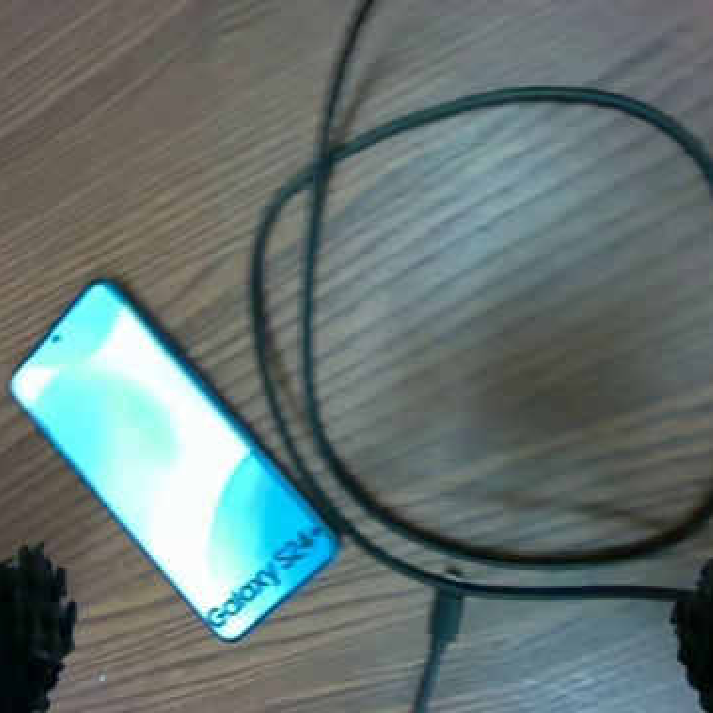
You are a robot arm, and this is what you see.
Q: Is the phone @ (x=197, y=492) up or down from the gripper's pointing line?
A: down
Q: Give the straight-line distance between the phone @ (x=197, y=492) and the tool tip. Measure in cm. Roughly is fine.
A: 20cm
